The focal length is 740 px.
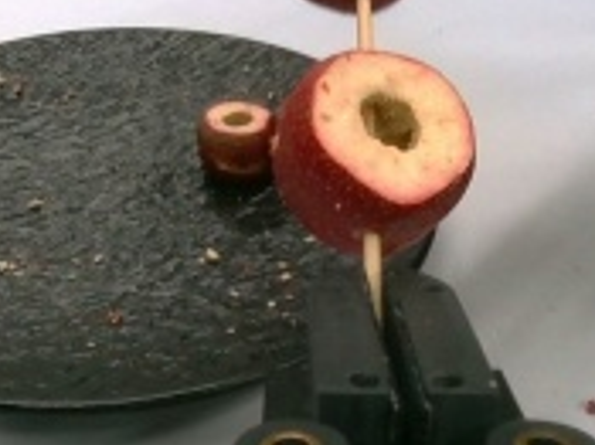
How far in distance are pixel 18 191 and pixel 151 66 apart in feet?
0.295

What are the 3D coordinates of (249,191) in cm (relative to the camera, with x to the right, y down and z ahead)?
(-1.7, -1.0, 26.3)

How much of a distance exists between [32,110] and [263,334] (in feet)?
0.488

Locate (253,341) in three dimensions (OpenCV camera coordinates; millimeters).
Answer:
(-12, 32, 197)

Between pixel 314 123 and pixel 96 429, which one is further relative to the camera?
pixel 96 429

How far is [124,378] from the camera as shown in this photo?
0.592ft

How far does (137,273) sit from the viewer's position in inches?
8.88

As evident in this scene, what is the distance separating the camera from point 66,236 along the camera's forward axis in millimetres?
237

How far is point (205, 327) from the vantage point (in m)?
0.205

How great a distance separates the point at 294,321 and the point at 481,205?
110mm

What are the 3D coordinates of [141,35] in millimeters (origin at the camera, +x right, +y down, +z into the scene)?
(-67, -80, 327)

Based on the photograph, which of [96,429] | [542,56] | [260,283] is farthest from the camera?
[542,56]

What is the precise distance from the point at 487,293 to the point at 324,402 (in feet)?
0.577

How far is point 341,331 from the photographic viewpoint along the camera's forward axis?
0.297 feet

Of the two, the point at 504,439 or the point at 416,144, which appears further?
the point at 416,144

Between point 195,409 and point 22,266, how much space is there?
72 mm

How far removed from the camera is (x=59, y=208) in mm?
248

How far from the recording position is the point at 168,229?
244mm

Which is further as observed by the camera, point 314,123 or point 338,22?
point 338,22

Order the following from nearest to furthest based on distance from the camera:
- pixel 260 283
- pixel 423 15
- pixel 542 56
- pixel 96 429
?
pixel 96 429
pixel 260 283
pixel 542 56
pixel 423 15

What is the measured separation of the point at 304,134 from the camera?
0.105 m

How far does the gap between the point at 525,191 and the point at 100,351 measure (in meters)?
0.178

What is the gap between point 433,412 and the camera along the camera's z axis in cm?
7.6
